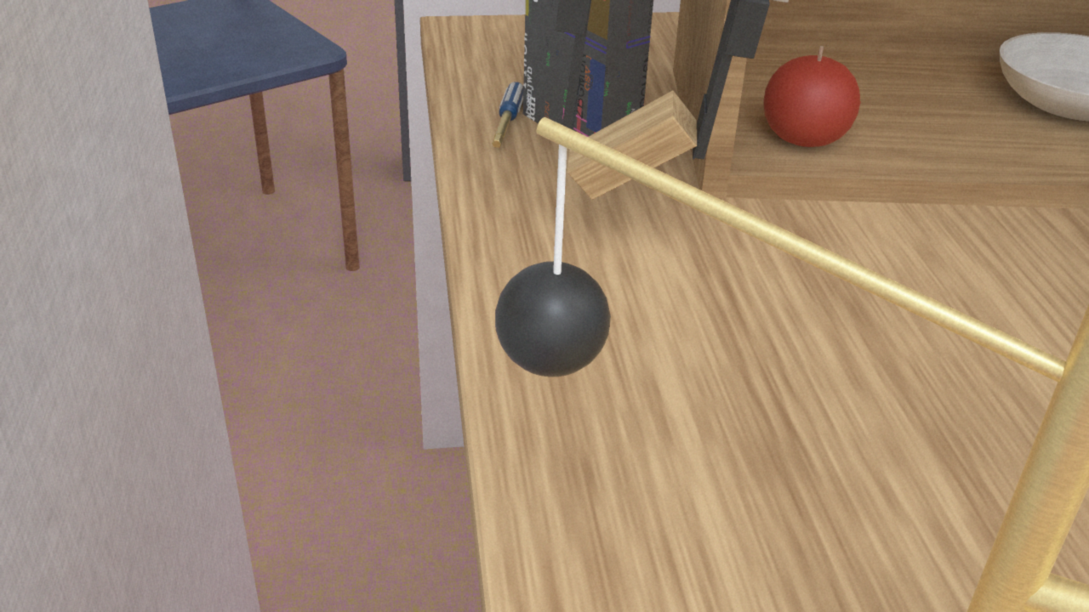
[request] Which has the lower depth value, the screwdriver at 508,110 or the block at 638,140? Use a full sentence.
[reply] Between the screwdriver at 508,110 and the block at 638,140, the one that comes first in depth is the block.
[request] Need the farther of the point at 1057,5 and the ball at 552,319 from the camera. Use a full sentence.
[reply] Ranking the point at 1057,5 and the ball at 552,319 by depth, the farther comes out as the point at 1057,5.
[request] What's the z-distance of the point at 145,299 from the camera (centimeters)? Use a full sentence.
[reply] In this image, the depth of the point at 145,299 is roughly 90.9 centimeters.
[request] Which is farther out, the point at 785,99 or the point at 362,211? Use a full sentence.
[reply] Of the point at 785,99 and the point at 362,211, the more distant from the viewpoint is the point at 362,211.
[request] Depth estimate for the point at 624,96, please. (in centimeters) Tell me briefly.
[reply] The depth of the point at 624,96 is 76.8 centimeters.
